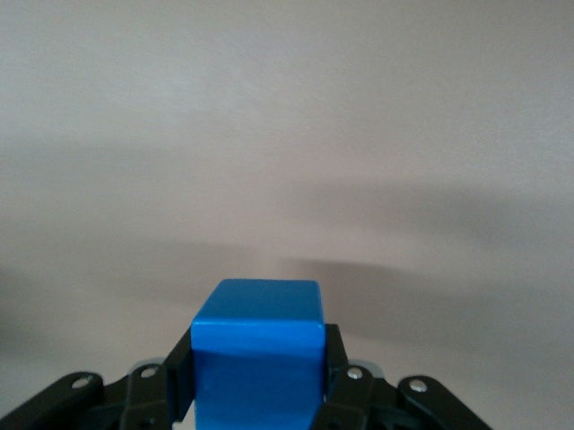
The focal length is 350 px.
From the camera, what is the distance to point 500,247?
23.2 cm

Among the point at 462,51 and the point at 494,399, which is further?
the point at 494,399

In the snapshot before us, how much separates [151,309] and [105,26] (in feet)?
0.686

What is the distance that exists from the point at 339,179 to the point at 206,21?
0.444ft

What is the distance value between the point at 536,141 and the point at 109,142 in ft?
0.945

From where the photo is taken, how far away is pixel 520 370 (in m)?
0.249

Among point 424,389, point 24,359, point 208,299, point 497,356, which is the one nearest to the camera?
point 424,389

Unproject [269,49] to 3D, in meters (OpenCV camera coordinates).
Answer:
(-0.013, -0.108, 0.224)

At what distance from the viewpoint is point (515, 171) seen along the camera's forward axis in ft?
0.724

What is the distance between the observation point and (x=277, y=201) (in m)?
0.244

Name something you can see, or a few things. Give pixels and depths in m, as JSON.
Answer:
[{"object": "blue cube", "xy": [258, 354], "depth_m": 0.127}]

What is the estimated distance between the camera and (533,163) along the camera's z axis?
0.218 metres

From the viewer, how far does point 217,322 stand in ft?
0.415

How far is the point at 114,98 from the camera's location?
244 mm

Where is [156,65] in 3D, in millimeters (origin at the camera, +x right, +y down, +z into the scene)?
(-91, -103, 235)

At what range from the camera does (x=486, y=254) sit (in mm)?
234

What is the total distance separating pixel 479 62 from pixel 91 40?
0.256 metres

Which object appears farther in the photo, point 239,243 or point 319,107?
point 239,243
